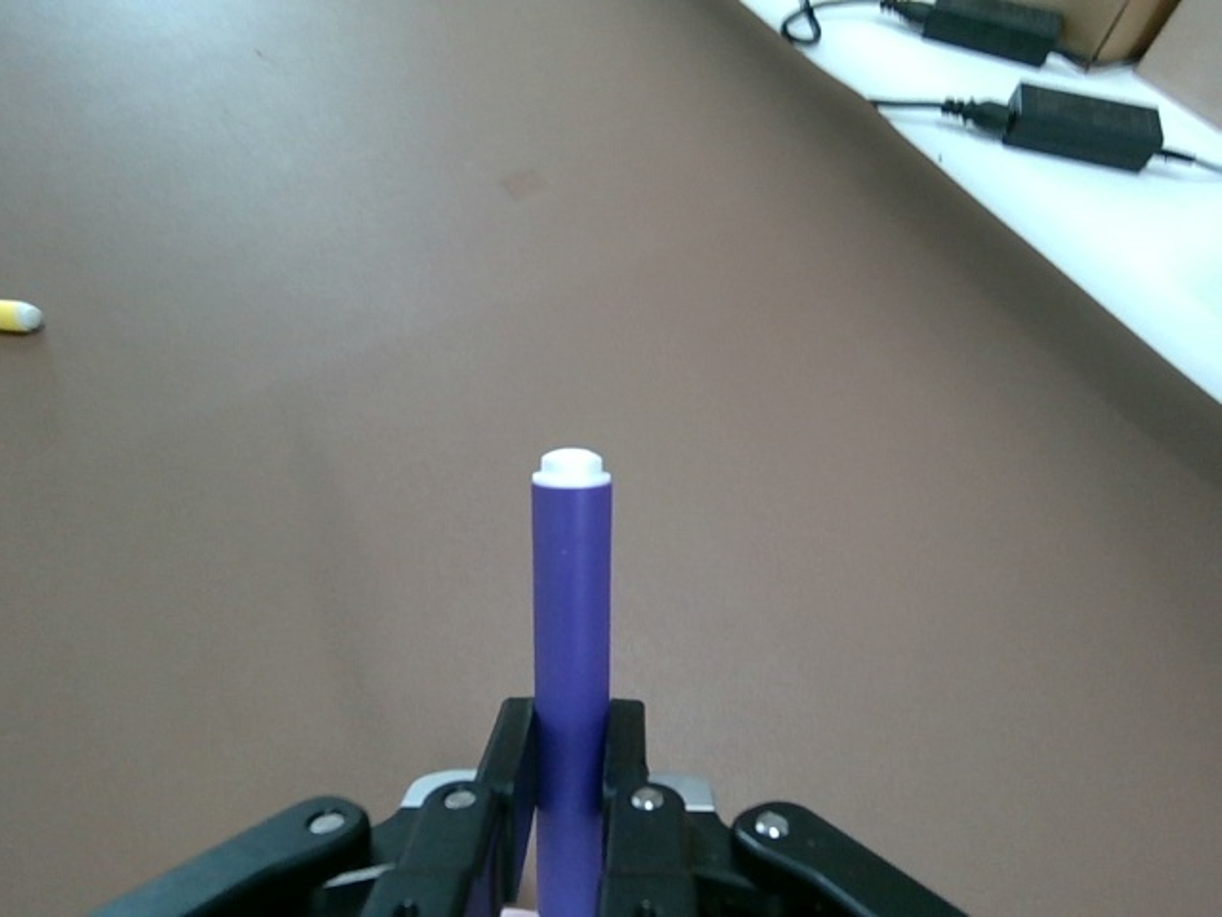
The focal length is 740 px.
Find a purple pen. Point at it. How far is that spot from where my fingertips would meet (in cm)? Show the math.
Where the fingertips would meet: pixel (570, 746), depth ≈ 16.4 cm
Purple pen: pixel (569, 486), depth ≈ 13.8 cm
Forward = object depth - fingertip depth = 13.8 - 16.4 = -2.6 cm
Right of the fingertips ≈ 0.2 cm
Down from the fingertips ≈ -5.9 cm
Straight-line distance = √(forward² + right² + down²) = √((-2.6)² + 0.2² + (-5.9)²) = 6.5 cm
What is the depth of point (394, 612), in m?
0.337
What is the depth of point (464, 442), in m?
0.387
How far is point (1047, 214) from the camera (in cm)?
52.3
